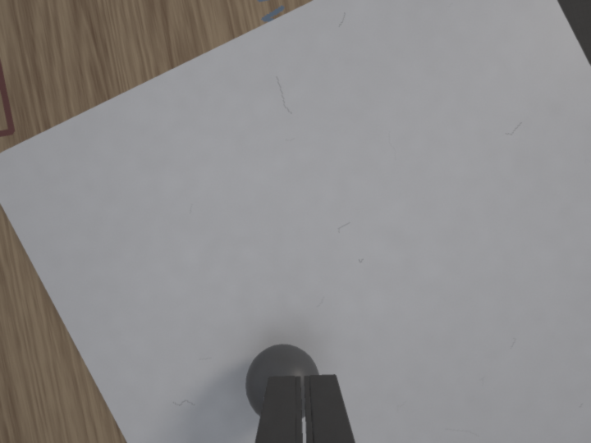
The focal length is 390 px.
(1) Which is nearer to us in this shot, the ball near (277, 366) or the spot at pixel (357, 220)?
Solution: The ball near (277, 366)
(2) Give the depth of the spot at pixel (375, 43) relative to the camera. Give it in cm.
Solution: Around 23.7 cm
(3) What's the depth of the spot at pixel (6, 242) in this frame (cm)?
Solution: Around 22.4 cm
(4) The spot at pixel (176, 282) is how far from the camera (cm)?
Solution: Around 22.8 cm
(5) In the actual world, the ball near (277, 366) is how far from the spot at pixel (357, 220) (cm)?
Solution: Around 9.4 cm
